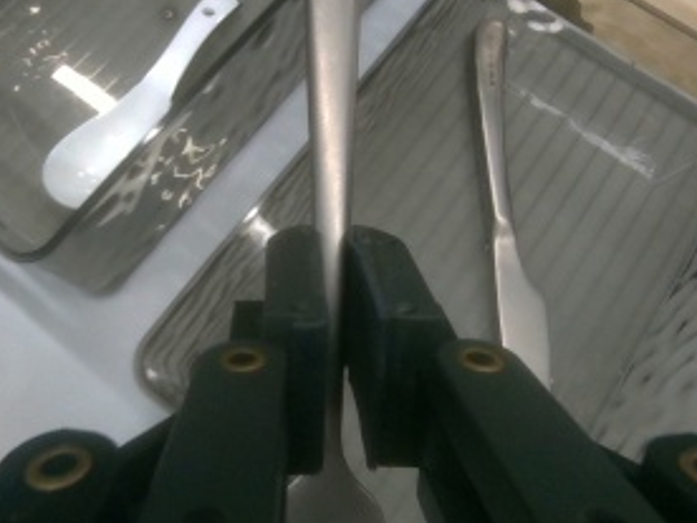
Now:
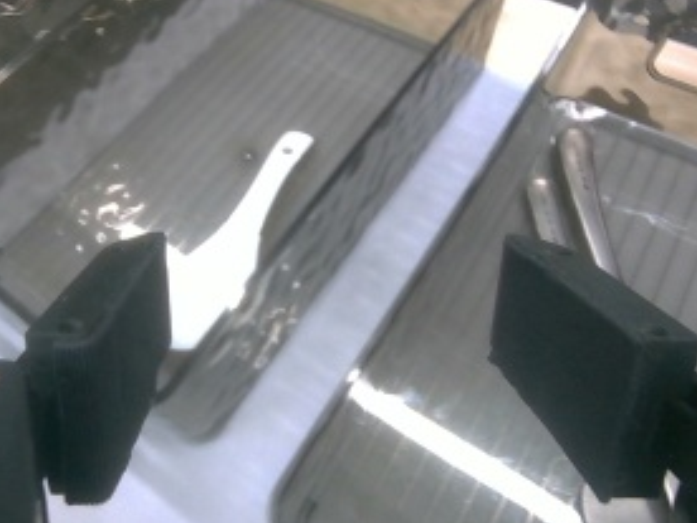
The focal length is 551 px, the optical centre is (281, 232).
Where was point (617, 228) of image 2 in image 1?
[522, 126]
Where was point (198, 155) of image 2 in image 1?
[116, 7]
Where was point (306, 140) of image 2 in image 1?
[230, 2]
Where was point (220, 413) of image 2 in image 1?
[118, 270]
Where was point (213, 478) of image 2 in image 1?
[110, 328]
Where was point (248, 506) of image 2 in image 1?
hidden
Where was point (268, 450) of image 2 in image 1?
[164, 307]
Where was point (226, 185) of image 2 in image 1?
[143, 44]
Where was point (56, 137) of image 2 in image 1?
out of view
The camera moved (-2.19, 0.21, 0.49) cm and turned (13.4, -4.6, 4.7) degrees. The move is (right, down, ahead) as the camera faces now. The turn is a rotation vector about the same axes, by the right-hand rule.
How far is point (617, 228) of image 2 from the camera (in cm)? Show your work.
In image 1: (522, 126)
Lens distortion: small
Corrected for the turn = (522, 126) rotated by (-13.4, 4.6, -4.7) degrees = (566, 233)
Disparity in x = 566 − 617 = -51 px
Pixels from centre = 566 − 281 = 285 px
Depth = (focal length × move right − pixels from centre × move ahead) ÷ disparity = (551 × (-2.19) − 285 × 0.49) ÷ (-51) = (-1206.69 − 139.65) ÷ (-51) = -1346.34 ÷ (-51) = 26.4 cm
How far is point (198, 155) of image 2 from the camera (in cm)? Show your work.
In image 1: (116, 7)
Lens distortion: small
Corrected for the turn = (116, 7) rotated by (-13.4, 4.6, -4.7) degrees = (160, 161)
Disparity in x = 160 − 198 = -38 px
Pixels from centre = 160 − 281 = -121 px
Depth = (focal length × move right − pixels from centre × move ahead) ÷ disparity = (551 × (-2.19) − (-121) × 0.49) ÷ (-38) = (-1206.69 − (-59.29)) ÷ (-38) = -1147.4 ÷ (-38) = 30.2 cm
